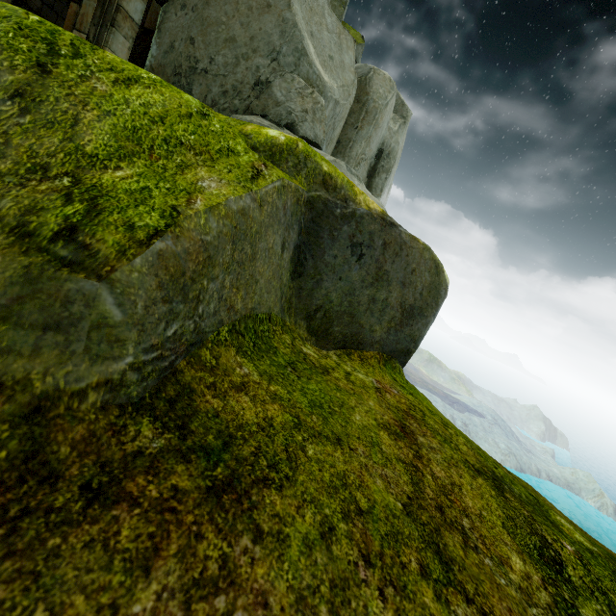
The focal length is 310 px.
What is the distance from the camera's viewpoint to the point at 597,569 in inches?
59.7

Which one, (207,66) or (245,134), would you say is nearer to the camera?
(245,134)

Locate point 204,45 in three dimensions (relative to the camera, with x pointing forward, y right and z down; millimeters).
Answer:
(7219, -2425, -6147)

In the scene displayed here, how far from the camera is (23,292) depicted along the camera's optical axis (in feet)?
2.23

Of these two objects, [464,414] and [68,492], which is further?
[464,414]

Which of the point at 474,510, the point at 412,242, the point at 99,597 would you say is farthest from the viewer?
the point at 412,242

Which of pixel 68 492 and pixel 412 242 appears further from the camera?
pixel 412 242

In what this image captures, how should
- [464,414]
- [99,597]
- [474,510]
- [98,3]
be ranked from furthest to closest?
[464,414], [98,3], [474,510], [99,597]

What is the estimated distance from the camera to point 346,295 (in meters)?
2.27

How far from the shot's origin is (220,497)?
710 mm

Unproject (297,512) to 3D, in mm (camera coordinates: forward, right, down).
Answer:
(780, -26, 518)

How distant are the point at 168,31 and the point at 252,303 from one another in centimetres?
954

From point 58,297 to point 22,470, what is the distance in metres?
0.35

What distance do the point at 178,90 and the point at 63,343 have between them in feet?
3.87

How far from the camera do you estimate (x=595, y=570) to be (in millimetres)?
1491

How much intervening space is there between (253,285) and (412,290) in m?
1.70

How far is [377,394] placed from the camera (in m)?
1.89

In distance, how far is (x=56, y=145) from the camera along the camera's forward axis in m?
0.90

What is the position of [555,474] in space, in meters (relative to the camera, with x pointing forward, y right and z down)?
(52.28, 42.07, 28.35)

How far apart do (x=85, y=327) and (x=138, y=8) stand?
824 centimetres

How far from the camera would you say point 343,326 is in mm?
2287

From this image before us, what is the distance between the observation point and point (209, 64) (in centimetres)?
723

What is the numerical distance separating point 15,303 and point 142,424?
39 centimetres
